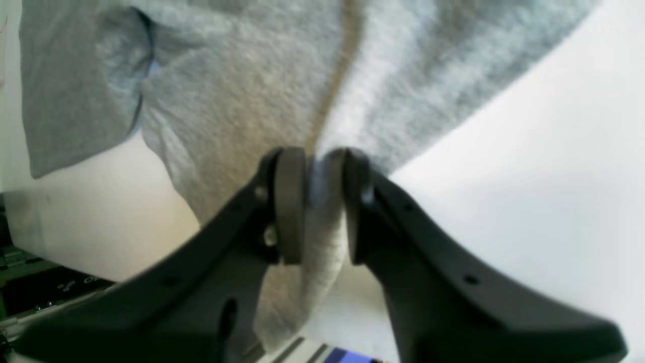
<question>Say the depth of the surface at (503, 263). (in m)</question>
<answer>0.084</answer>
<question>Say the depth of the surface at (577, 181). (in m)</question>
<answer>0.071</answer>
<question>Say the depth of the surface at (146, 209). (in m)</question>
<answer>0.202</answer>
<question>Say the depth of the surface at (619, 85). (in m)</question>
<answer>0.065</answer>
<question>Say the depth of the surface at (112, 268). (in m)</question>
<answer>0.252</answer>
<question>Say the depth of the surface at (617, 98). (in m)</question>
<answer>0.065</answer>
